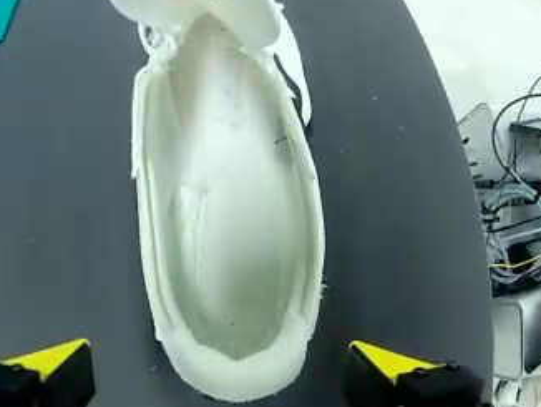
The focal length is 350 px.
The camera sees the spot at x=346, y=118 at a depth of 25.6 cm.
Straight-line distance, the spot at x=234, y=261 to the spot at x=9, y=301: 17.2 cm.
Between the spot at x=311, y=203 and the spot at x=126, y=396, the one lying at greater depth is the spot at x=126, y=396.
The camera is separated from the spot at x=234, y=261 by 17.9 cm.
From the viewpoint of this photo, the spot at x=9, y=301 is 19.2 cm away.
